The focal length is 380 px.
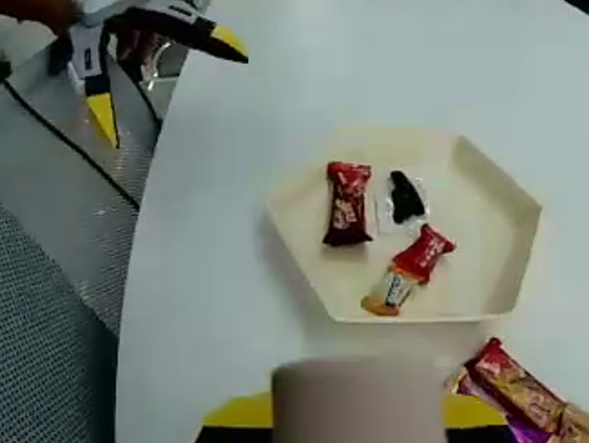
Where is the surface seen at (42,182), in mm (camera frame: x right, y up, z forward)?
(-216, 33, 273)

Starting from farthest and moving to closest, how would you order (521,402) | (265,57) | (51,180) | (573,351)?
(265,57) → (51,180) → (573,351) → (521,402)

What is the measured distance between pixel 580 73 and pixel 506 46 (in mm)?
154

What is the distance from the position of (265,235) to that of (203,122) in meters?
0.193

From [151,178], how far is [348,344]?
25.4 cm

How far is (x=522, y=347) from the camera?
0.731 feet

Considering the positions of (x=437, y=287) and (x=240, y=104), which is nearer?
(x=437, y=287)

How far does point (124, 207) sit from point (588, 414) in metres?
0.428

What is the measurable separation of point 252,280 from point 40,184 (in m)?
0.200

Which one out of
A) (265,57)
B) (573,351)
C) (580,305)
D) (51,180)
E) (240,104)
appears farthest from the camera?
(265,57)

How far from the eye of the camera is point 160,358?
0.802ft

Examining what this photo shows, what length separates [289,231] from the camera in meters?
0.302

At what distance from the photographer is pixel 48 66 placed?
0.304 m

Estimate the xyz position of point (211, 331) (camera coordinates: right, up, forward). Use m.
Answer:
(-0.060, -0.076, 0.257)

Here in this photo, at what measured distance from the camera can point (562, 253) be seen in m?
0.271

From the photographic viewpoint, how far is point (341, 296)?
0.262m

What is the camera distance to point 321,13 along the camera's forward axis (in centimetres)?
68.6

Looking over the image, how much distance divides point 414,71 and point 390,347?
16.02 inches

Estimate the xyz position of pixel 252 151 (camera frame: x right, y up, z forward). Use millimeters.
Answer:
(-44, 71, 385)

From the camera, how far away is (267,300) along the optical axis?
270mm

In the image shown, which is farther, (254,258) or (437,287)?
(254,258)

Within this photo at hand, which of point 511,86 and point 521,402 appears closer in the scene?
point 521,402

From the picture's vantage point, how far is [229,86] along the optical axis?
1.600ft
